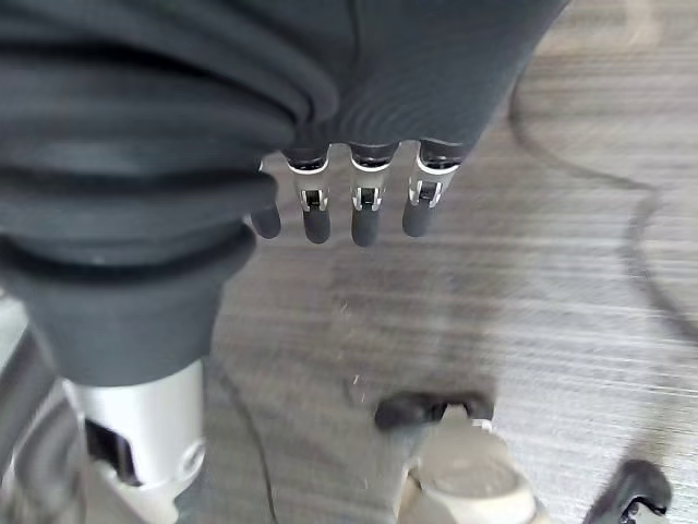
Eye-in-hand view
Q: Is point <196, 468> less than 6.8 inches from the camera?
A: Yep
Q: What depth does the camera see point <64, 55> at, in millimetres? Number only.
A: 41
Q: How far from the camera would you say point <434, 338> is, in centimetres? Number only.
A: 62.1
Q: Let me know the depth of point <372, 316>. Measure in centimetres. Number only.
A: 64.8
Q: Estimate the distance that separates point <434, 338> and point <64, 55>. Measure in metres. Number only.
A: 0.634
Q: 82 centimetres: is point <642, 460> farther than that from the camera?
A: Nope
